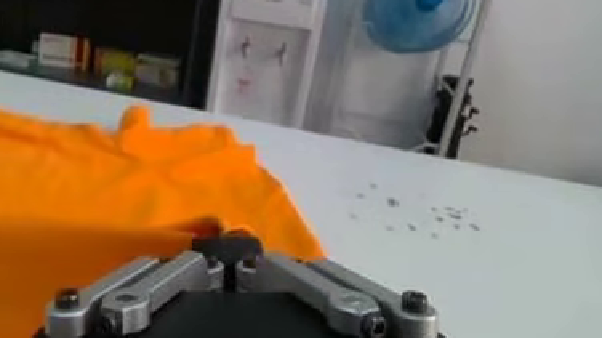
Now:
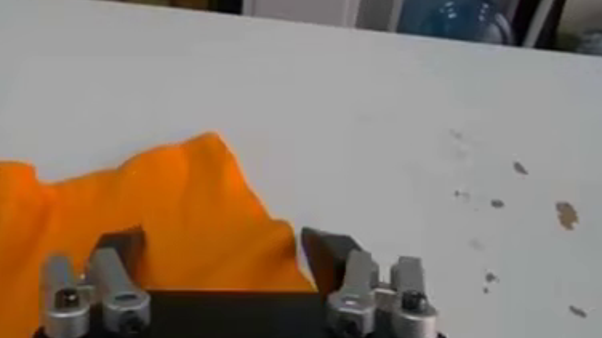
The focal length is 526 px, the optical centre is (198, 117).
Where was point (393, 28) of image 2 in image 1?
hidden
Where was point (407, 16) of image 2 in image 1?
hidden
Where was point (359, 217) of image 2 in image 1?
[294, 193]
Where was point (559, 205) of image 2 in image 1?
[390, 199]
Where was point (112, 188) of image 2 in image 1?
[169, 170]
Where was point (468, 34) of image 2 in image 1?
hidden
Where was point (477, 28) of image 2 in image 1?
hidden
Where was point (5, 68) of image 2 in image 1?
[93, 120]
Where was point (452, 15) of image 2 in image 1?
hidden
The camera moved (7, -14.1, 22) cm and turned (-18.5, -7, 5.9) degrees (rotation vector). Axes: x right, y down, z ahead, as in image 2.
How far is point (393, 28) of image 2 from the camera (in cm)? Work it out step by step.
Same point in image 1: hidden, so can't triangulate
Estimated depth: about 141.8 cm
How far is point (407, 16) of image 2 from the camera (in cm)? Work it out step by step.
Same point in image 1: hidden, so can't triangulate
Estimated depth: about 143.3 cm
